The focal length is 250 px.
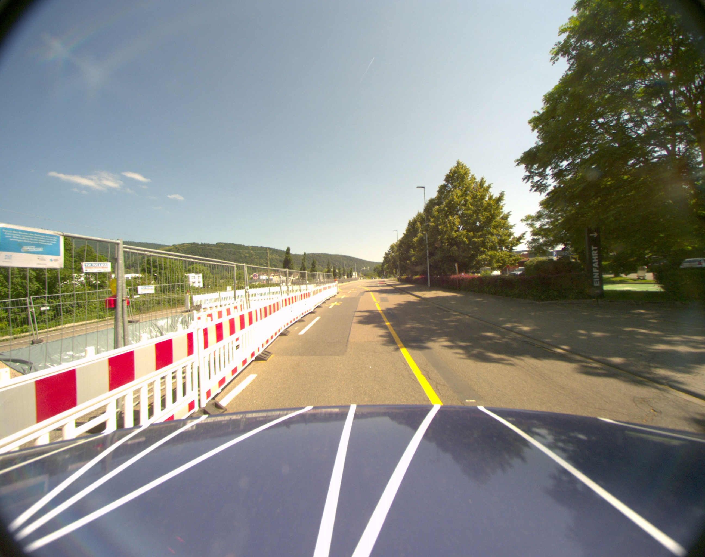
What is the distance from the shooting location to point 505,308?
10.3 metres

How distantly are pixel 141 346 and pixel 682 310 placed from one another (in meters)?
21.8

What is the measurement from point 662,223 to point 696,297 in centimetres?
257

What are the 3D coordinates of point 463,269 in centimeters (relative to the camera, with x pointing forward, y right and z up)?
(2194, 974, 107)

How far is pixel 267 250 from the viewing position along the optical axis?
57472 mm

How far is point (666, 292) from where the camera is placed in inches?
316

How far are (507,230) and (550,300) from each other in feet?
51.4

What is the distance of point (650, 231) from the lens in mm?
8261

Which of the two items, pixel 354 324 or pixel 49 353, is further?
pixel 49 353

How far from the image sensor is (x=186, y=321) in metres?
3.80

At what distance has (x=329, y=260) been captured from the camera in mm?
61874

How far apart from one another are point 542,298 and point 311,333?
371 inches

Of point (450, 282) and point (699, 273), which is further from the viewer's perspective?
point (450, 282)

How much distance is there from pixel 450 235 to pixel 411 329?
48.3ft

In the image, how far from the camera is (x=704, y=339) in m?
5.06

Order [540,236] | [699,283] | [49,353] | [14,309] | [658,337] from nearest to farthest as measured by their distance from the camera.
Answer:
[658,337] < [699,283] < [49,353] < [14,309] < [540,236]

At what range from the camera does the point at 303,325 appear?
354 inches

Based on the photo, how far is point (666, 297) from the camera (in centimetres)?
803

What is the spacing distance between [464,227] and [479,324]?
1798cm

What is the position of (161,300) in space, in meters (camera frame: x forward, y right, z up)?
(19.16, -14.86, -1.45)

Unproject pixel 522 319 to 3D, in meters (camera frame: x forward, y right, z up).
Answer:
(8.16, 5.57, -1.27)

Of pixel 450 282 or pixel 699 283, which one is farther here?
pixel 450 282

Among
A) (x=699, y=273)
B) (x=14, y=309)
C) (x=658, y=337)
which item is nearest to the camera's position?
(x=658, y=337)
